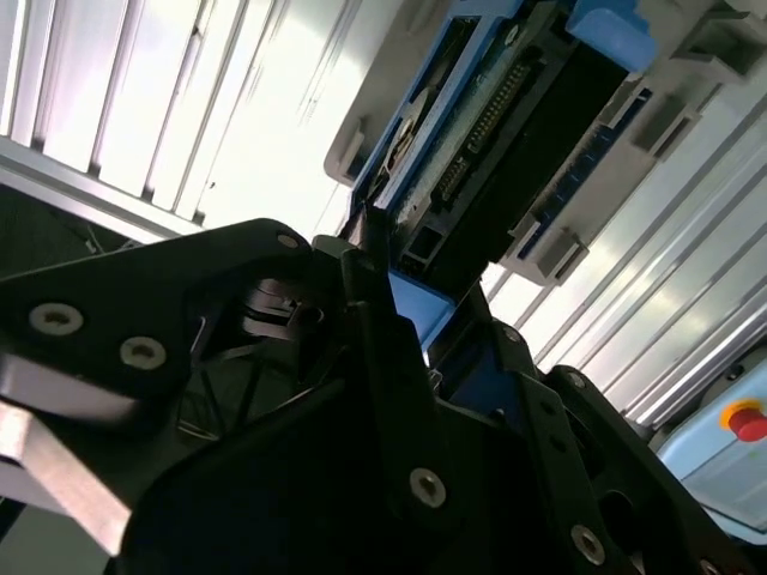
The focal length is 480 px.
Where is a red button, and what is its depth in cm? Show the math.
Position in the image: (747, 422)
Edges: (747, 409), (747, 441)
Span in the image = 441 − 409 = 32 px
Real span ≈ 2.8 cm
Depth = focal length × real span ÷ span in the image = 480 × 2.8 ÷ 32 = 42.0 cm
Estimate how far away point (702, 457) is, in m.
0.449
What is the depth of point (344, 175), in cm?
34.5
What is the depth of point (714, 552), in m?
0.080
